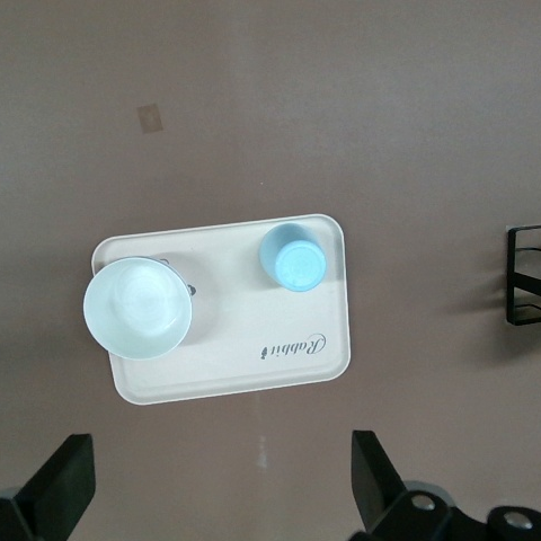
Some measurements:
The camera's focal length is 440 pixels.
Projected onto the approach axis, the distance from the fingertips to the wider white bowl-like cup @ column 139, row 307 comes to 36.1 centimeters.
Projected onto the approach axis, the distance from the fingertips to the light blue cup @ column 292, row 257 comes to 30.2 centimeters.
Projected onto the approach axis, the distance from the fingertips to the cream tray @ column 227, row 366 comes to 39.7 centimeters.
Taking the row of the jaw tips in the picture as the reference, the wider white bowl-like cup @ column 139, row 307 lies above it.
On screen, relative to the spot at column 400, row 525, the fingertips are higher.
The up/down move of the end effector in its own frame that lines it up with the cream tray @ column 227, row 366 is 9.2 centimeters down.
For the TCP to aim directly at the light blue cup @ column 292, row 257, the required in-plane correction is 5.2 centimeters to the right and 5.5 centimeters up.
